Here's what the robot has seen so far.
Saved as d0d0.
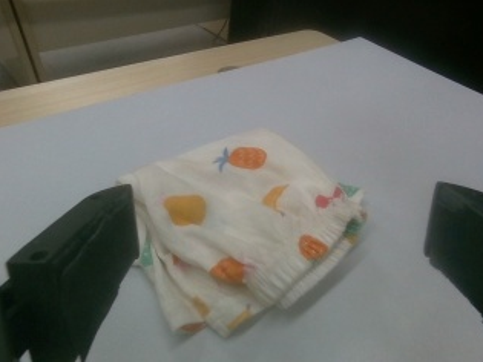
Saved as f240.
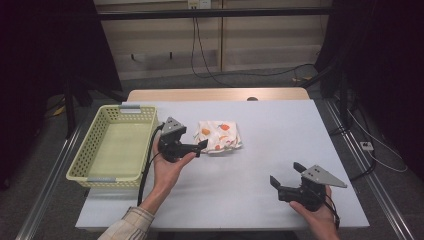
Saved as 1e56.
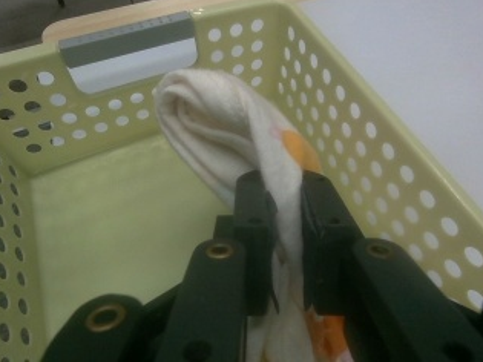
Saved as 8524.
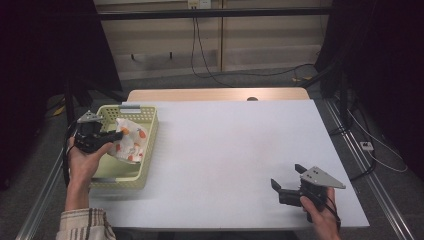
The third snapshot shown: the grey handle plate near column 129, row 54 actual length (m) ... 0.077
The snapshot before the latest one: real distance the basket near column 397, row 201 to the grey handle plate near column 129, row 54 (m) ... 0.178
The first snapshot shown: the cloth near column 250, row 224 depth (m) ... 0.221
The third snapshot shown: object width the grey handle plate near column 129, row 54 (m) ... 0.033
